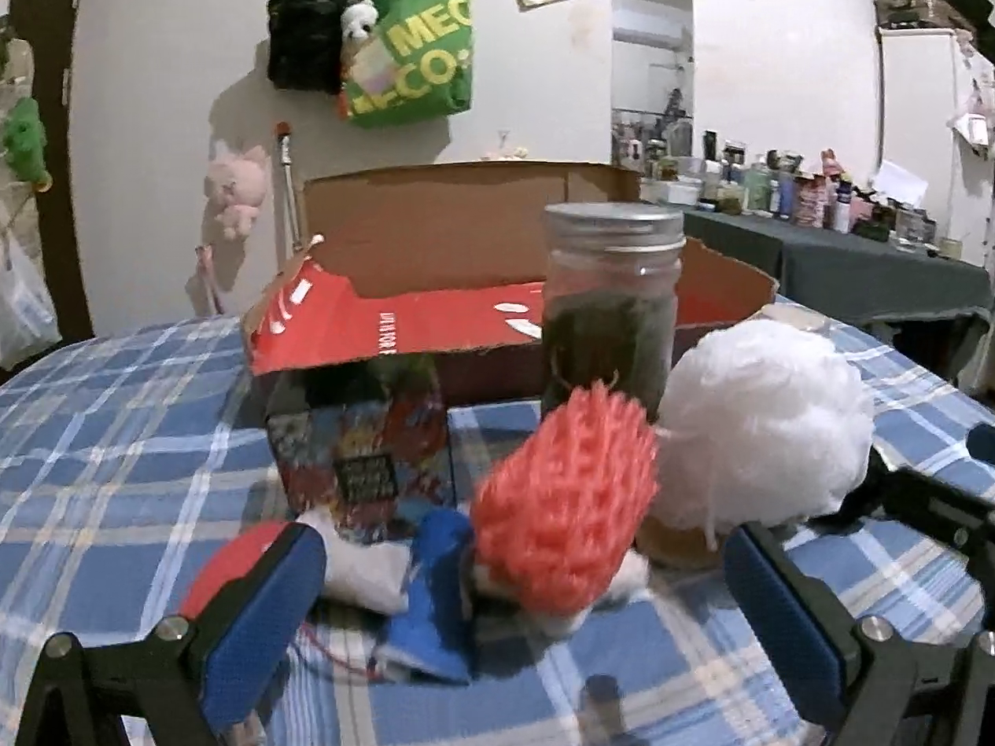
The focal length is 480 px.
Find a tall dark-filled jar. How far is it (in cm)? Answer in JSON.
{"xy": [611, 302], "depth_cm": 17.4}
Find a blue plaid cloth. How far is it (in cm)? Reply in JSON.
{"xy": [650, 735], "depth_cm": 11.2}
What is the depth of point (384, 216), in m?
0.463
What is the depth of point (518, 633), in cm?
15.0
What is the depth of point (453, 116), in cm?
119.1
